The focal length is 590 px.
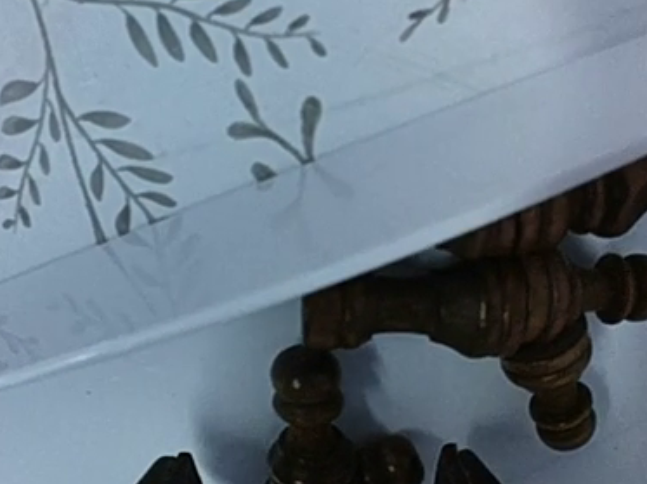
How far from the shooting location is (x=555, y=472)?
0.108 m

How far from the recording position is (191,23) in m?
0.078

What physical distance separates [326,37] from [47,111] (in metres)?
0.043

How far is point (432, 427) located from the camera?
0.105 meters

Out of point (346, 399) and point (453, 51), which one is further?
point (346, 399)

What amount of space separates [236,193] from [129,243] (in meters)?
0.018

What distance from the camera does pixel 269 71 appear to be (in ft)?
0.266

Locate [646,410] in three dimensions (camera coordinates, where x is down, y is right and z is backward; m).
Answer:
(0.036, 0.066, -0.107)

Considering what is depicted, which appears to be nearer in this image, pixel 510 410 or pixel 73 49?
pixel 73 49

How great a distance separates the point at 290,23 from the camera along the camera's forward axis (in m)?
0.079

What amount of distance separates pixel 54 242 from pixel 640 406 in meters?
0.115

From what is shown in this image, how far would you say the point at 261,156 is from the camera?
0.282 ft

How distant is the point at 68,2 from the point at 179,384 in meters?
0.065

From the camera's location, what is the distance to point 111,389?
99 mm

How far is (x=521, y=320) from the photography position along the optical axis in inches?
3.13

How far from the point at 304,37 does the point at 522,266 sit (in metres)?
0.044

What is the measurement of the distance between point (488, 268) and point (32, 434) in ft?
0.295

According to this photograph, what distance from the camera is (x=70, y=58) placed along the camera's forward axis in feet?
0.257

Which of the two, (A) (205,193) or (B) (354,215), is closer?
(B) (354,215)

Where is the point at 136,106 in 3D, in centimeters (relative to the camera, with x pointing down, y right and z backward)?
(-1.9, -2.7, -8.2)

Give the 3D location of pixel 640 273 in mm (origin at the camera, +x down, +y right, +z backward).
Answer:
(6, 49, -83)
